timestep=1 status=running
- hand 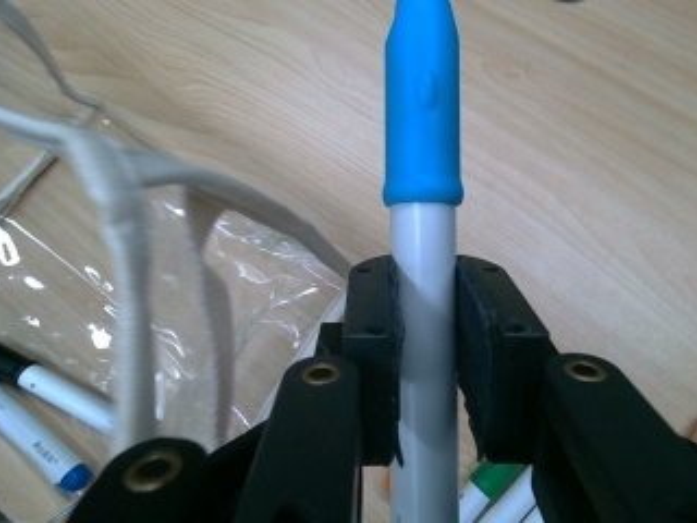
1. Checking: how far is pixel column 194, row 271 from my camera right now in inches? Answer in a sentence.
Measured from the camera, pixel column 194, row 271 is 12.4 inches away.
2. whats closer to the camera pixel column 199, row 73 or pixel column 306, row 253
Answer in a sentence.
Of pixel column 199, row 73 and pixel column 306, row 253, the lower depth value goes to pixel column 306, row 253.
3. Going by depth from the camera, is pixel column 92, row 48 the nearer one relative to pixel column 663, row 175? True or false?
false
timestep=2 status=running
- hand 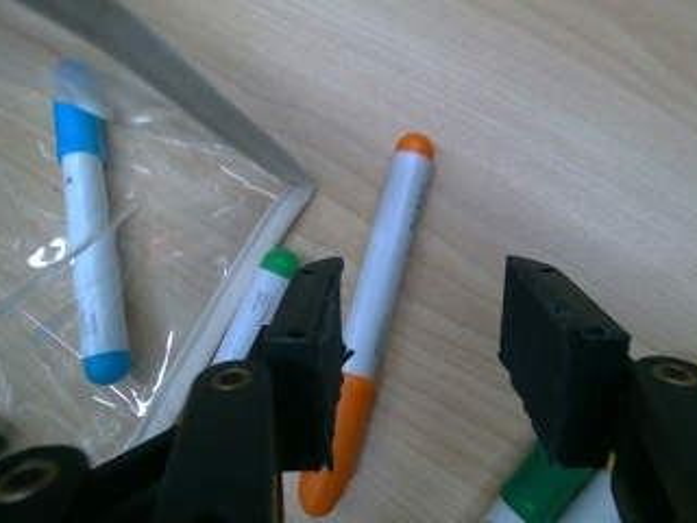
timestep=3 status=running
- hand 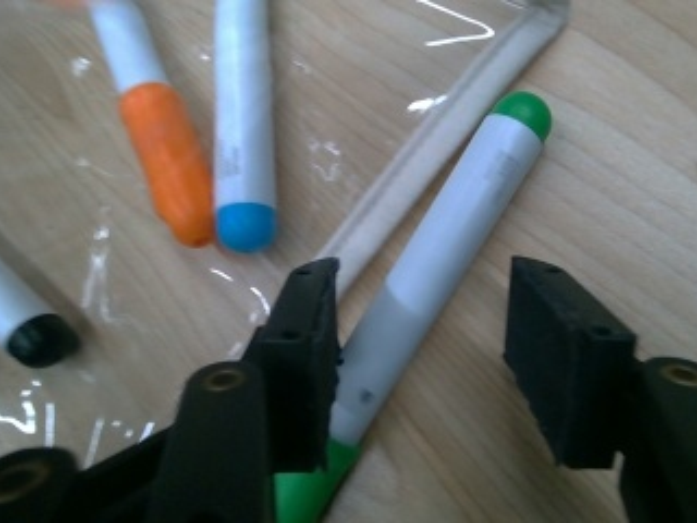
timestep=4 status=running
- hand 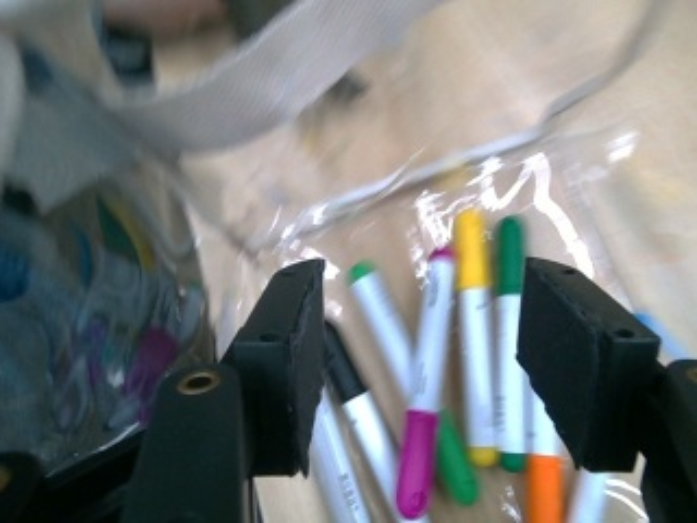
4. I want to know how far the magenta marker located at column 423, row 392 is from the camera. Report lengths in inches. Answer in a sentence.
Along the camera's viewing axis, the magenta marker located at column 423, row 392 is 9.4 inches out.
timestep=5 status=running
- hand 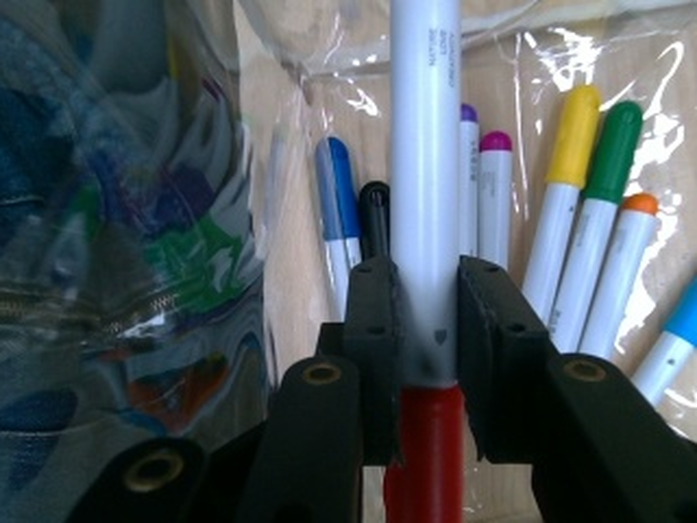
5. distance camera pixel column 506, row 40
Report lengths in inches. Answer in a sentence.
Pixel column 506, row 40 lies at roughly 8.4 inches from the camera.
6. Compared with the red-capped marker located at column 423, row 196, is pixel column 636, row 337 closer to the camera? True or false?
false
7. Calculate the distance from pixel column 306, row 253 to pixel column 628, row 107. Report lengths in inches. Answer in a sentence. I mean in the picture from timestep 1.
The distance from pixel column 306, row 253 to pixel column 628, row 107 is 9.4 inches.
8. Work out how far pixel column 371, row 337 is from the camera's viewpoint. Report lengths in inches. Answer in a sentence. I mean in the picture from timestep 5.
Pixel column 371, row 337 appears at a camera distance of 3.1 inches.
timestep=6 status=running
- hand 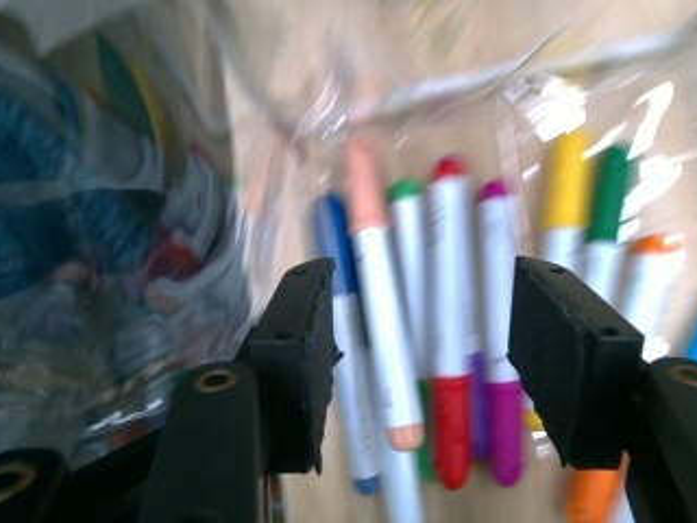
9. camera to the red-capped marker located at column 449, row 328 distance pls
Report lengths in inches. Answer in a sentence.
In camera coordinates, the red-capped marker located at column 449, row 328 has a depth of 8.0 inches.
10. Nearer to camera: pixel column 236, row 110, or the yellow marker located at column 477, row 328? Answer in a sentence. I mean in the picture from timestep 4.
The nearer to the camera, of pixel column 236, row 110 and the yellow marker located at column 477, row 328, is pixel column 236, row 110.
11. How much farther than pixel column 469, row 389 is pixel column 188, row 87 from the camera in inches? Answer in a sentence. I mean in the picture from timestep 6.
Depth-wise, pixel column 188, row 87 exceeds pixel column 469, row 389 by 1.9 inches.
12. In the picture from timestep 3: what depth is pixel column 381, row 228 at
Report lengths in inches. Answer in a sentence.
Relative to the camera, pixel column 381, row 228 sits at a depth of 4.5 inches.
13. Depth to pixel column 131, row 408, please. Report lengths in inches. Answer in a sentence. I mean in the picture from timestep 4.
Measured from the camera, pixel column 131, row 408 is 11.7 inches away.
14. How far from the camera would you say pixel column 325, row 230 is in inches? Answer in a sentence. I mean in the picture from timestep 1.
The z-distance from the camera to pixel column 325, row 230 is 12.3 inches.
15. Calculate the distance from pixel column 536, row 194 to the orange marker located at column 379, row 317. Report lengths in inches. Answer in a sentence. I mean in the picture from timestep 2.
Taking depth into account, pixel column 536, row 194 and the orange marker located at column 379, row 317 are 2.9 inches apart.
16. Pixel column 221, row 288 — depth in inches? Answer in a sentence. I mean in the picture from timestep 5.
The z-distance from the camera to pixel column 221, row 288 is 9.9 inches.
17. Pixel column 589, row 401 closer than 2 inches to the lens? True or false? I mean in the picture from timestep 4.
false
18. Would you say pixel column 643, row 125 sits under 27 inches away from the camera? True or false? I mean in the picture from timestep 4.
true
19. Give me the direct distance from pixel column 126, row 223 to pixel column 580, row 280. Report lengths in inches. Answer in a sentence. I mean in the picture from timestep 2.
The straight-line distance between pixel column 126, row 223 and pixel column 580, row 280 is 7.0 inches.
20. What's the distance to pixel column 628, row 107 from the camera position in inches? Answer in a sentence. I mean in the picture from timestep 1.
Looking through the camera, pixel column 628, row 107 is about 12.1 inches away.
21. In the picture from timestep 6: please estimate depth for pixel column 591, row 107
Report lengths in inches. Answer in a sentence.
The range from the camera to pixel column 591, row 107 is 8.6 inches.
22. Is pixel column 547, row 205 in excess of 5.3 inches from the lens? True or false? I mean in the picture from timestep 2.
true
